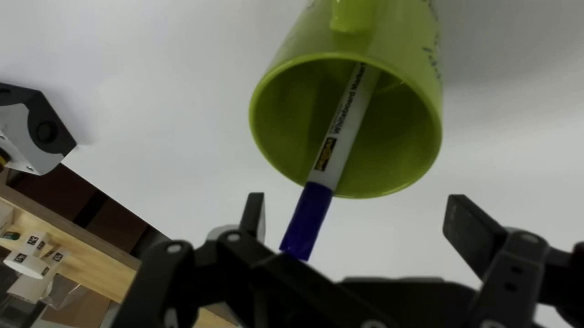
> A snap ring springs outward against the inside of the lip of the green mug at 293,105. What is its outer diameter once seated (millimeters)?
80 millimetres
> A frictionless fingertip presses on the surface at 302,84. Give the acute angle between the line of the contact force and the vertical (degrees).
87 deg
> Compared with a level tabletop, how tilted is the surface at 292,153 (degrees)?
90 deg
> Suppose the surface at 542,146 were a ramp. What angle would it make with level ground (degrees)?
0 deg
